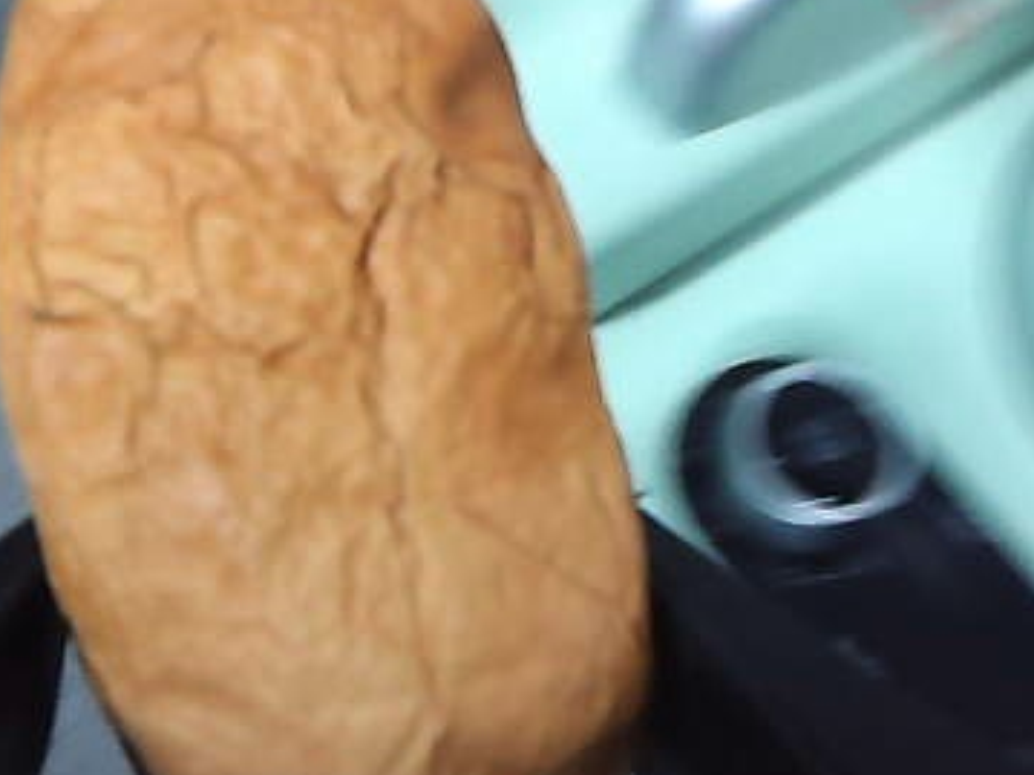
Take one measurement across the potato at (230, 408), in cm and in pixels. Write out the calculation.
Real size ~ 4.6 cm
Edges: (19, 454), (588, 332)
Size in the image = sqrt((588 - 19)**2 + (454 - 332)**2) = 582 px
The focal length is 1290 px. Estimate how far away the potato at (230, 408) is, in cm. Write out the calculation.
Distance from the camera = focal length * real size / size in the image = 1290 * 4.6 / 582 = 10.2 cm
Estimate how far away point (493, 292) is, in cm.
9.9
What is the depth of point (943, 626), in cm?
24.7
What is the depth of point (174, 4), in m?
0.105
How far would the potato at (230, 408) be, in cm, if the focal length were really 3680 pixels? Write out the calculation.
Distance from the camera = focal length * real size / size in the image = 3680 * 4.6 / 582 = 29.1 cm
